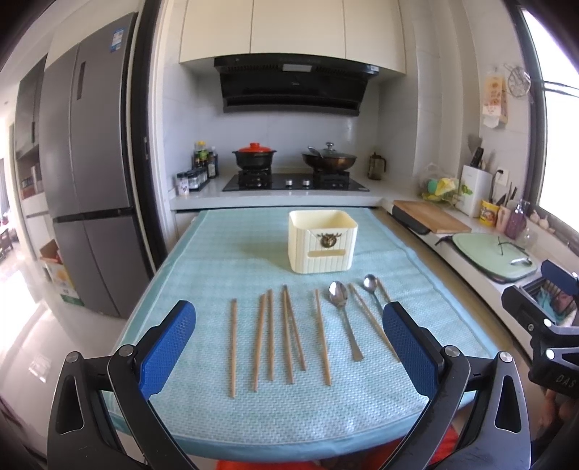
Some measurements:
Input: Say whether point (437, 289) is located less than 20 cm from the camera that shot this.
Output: nope
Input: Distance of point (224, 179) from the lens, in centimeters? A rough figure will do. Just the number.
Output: 128
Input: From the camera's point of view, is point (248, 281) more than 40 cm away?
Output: yep
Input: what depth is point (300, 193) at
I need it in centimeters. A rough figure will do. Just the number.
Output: 101
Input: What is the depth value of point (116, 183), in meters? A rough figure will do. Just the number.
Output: 0.80
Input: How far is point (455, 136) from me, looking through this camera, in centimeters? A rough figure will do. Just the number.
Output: 83
